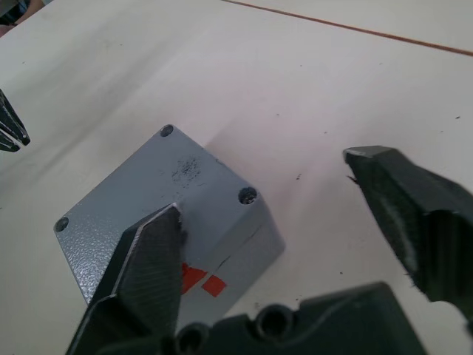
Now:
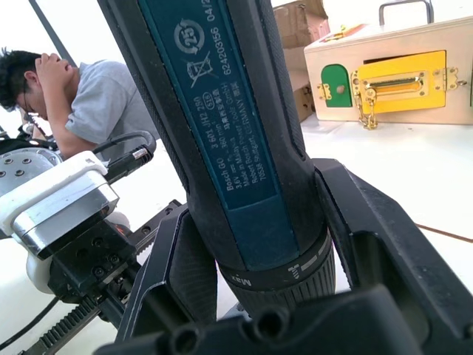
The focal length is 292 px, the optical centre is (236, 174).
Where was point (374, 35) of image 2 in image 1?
out of view
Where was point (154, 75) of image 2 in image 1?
moved
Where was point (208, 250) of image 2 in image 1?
on the gripper
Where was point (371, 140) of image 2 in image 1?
out of view
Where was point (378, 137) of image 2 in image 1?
out of view
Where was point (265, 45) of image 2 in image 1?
moved
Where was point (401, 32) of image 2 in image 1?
out of view
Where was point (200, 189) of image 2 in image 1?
moved
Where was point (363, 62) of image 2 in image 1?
out of view
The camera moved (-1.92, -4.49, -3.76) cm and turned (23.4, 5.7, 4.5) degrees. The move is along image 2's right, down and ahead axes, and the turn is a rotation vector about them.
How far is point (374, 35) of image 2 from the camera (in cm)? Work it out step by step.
Match in image 1: out of view, so can't triangulate
Depth by eye ≈ 37.2 cm
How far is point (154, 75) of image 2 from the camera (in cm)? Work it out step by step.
Match in image 1: it moved, so can't triangulate
Depth by eye ≈ 5.9 cm
